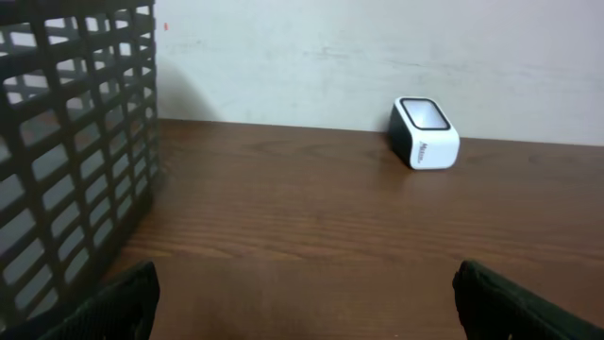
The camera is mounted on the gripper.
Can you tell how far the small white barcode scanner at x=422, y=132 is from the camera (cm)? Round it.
about 48 cm

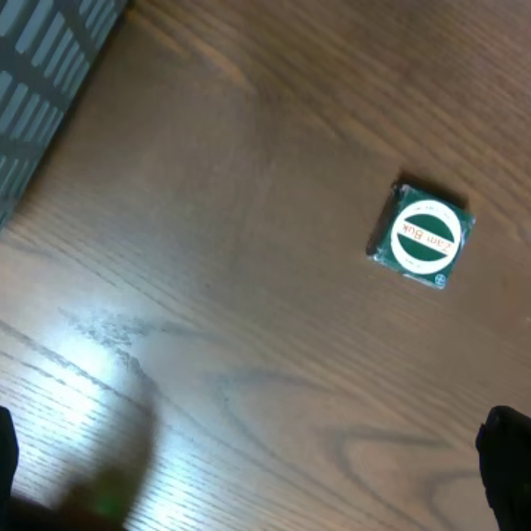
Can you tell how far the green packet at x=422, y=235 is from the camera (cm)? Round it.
about 36 cm

